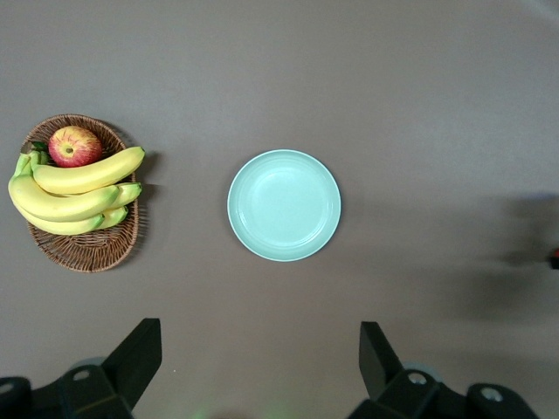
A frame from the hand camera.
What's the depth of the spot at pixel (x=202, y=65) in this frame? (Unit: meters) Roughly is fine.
0.58 meters
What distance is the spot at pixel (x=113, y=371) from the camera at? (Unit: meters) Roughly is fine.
0.11 meters
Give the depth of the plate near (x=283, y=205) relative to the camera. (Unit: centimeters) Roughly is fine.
61 centimeters
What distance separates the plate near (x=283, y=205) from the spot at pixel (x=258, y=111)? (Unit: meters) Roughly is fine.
0.17 meters
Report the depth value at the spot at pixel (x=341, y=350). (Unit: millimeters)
663 millimeters
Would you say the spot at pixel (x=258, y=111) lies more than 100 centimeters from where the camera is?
no
